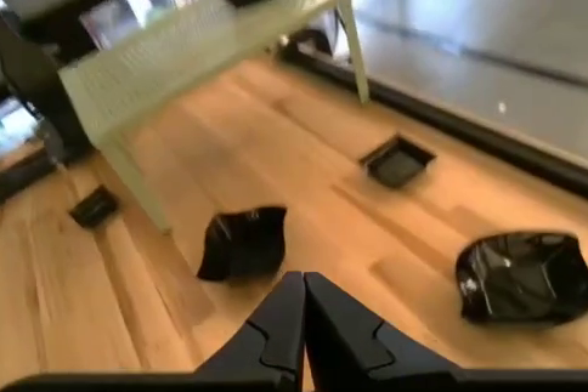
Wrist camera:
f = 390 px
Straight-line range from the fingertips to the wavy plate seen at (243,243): 0.305 metres.
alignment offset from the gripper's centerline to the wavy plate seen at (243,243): Left by 0.039 metres, down by 0.113 metres.
